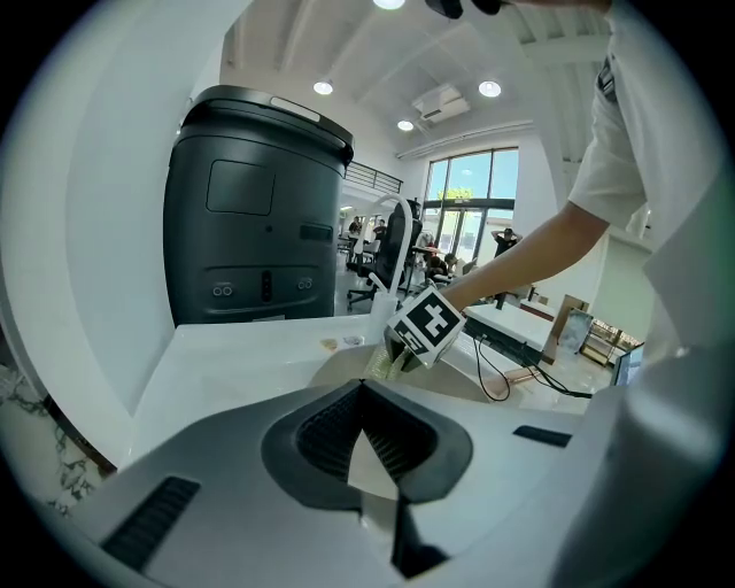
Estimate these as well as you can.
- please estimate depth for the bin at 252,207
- 33.9cm
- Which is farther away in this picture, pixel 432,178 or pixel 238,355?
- pixel 432,178
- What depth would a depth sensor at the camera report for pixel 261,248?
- 38.8cm
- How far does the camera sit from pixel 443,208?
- 472.6cm
